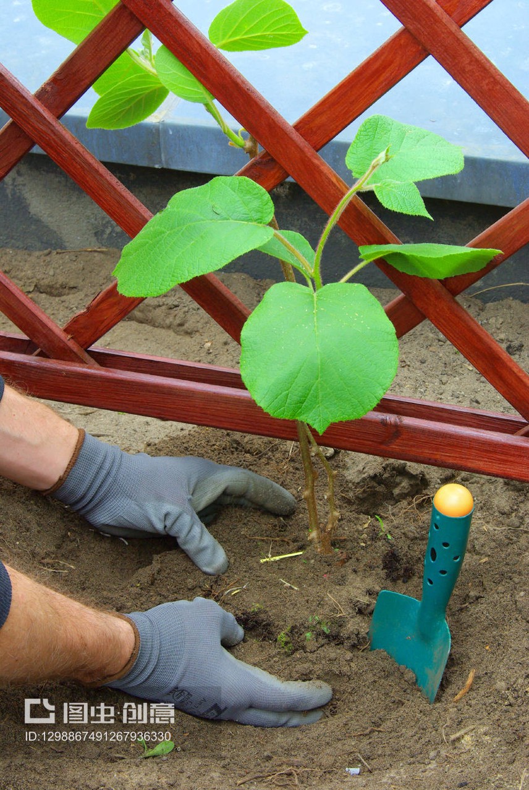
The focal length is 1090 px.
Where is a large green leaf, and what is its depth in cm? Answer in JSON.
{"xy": [196, 236], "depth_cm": 93.1}
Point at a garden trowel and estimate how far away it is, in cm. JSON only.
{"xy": [426, 615], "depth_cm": 99.2}
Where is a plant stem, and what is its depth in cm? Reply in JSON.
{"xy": [305, 437], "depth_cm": 107.4}
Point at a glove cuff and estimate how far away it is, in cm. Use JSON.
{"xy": [128, 663], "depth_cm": 98.4}
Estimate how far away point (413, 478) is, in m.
1.226
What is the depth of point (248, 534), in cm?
117.1
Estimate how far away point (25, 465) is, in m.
1.111
